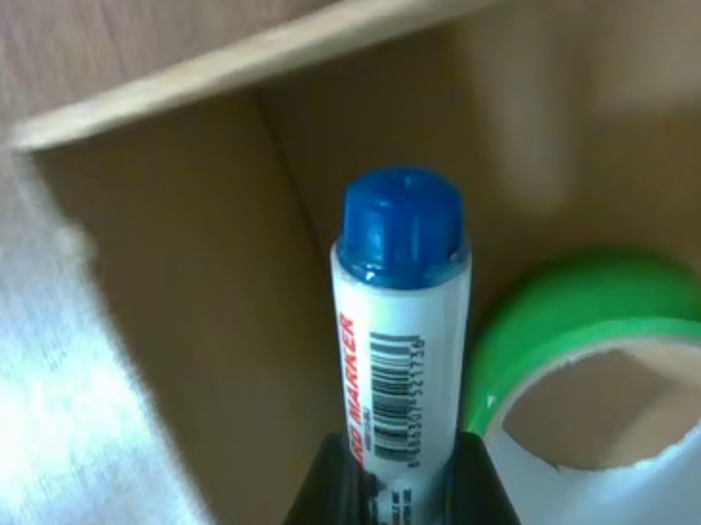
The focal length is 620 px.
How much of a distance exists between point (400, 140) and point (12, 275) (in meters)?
0.144

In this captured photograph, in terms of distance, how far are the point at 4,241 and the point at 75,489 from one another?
0.338 feet

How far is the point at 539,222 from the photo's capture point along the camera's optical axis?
0.184 metres

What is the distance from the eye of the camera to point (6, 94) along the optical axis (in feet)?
0.660

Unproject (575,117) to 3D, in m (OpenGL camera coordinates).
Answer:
(0.065, 0.042, -0.172)

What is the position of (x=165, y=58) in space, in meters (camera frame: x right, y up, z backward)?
(-0.055, 0.061, -0.188)

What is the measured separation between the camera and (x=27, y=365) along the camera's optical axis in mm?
238

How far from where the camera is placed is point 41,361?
0.236 m

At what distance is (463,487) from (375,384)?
1.6 cm

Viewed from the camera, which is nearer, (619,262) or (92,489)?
(619,262)

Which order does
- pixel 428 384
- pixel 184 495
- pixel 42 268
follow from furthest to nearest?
pixel 184 495, pixel 42 268, pixel 428 384

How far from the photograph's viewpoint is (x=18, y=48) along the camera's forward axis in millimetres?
195

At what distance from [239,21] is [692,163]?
138 millimetres

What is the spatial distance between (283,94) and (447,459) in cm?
13.1

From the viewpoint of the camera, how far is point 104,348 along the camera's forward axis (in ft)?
0.752

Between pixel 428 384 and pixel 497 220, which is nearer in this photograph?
pixel 428 384

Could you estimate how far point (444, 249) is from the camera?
68mm

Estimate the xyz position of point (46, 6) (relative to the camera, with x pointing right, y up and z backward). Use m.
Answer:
(-0.090, 0.077, -0.189)

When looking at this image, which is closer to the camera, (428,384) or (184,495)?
(428,384)

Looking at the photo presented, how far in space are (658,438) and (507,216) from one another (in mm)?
94

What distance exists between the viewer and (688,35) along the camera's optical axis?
6.25 inches

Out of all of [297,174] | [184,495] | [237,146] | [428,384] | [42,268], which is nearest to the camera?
[428,384]

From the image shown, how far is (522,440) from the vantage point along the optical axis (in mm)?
211
